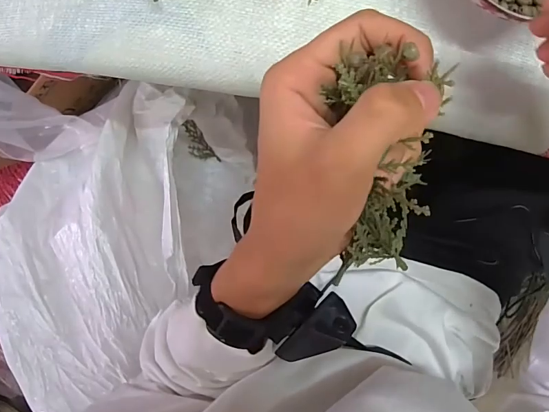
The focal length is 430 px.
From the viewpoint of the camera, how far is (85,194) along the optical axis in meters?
0.508

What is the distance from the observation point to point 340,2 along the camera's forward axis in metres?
0.248

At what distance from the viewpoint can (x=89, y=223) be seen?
1.641 feet

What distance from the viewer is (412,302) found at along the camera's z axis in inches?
15.37

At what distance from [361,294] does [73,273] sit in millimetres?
360

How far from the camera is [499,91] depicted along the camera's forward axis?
9.62 inches

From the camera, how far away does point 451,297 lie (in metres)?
0.409

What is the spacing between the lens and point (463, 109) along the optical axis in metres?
0.256

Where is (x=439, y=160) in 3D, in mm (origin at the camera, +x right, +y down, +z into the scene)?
(227, -62, 553)

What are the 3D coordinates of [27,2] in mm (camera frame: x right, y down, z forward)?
(-204, -153, 267)

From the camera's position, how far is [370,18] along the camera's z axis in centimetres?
16.6

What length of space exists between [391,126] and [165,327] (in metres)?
0.241

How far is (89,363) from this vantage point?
1.594 ft

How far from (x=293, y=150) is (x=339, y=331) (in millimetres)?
126

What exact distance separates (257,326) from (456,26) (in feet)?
0.753

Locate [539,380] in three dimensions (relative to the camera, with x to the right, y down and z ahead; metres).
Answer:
(0.220, 0.156, 0.289)
